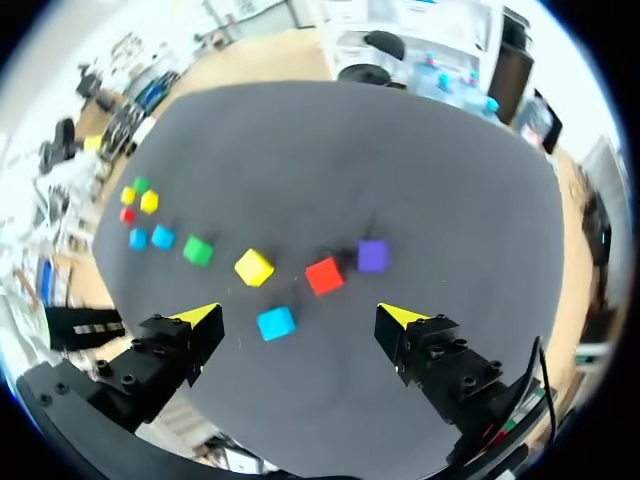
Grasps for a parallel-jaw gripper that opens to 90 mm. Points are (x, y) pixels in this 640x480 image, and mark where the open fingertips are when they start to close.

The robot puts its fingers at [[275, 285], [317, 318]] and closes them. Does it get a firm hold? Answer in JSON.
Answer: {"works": false, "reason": "slips"}

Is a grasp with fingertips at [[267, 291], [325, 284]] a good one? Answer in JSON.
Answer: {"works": false, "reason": "misses"}

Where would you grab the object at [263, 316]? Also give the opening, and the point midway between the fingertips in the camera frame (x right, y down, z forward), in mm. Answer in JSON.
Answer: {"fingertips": [[272, 305], [287, 339]], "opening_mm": 46, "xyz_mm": [-31, 107, 236]}

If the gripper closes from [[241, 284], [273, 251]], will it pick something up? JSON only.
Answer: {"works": true}

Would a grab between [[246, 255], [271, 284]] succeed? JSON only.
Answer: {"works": true}

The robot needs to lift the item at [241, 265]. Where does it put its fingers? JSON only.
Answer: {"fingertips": [[247, 293], [270, 245]]}

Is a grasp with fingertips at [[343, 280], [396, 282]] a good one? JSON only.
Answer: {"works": false, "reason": "slips"}

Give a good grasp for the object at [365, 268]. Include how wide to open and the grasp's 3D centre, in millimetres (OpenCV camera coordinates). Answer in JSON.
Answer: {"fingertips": [[349, 259], [393, 260]], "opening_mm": 52, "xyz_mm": [75, 31, 233]}

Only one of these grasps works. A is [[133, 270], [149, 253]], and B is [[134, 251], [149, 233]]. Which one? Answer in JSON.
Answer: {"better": "B", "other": "misses"}

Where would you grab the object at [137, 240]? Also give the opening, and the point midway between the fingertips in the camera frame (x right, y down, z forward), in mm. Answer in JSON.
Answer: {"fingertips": [[141, 255], [142, 227]], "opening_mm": 67, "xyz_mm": [-353, 18, 352]}

